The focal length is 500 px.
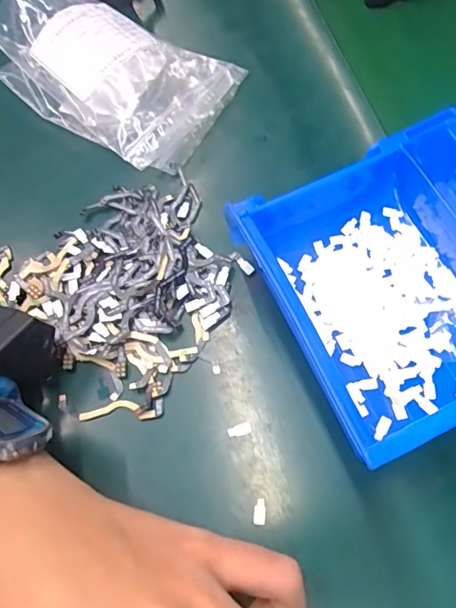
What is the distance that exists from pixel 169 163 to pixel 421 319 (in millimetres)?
176

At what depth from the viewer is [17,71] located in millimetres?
337

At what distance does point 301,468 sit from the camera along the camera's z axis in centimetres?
23.0

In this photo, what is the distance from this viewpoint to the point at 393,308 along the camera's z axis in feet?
0.820

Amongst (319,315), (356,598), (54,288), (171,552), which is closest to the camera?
(171,552)

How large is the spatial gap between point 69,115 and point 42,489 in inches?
9.90

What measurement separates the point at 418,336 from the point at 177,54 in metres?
0.243

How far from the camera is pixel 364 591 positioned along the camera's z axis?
20.7 centimetres

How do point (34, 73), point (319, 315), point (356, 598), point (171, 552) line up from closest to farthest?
point (171, 552)
point (356, 598)
point (319, 315)
point (34, 73)

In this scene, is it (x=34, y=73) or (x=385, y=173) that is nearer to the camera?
(x=385, y=173)

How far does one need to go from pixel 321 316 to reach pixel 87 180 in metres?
0.172

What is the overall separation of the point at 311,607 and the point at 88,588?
0.313 feet

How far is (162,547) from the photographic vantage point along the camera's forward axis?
18.5cm

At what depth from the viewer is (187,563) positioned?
18.1 centimetres

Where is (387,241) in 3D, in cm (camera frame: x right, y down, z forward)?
(8.6, -3.4, 26.6)

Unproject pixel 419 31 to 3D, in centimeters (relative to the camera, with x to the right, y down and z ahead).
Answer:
(14.2, -20.1, 36.1)

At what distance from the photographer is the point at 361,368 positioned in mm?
239

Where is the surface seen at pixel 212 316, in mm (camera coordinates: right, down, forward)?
(-8, 6, 265)

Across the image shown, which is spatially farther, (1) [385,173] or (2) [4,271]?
(2) [4,271]

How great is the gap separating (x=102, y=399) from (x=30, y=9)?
9.67 inches

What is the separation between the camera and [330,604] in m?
0.206

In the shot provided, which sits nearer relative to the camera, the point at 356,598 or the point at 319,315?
the point at 356,598

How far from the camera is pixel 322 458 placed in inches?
9.02
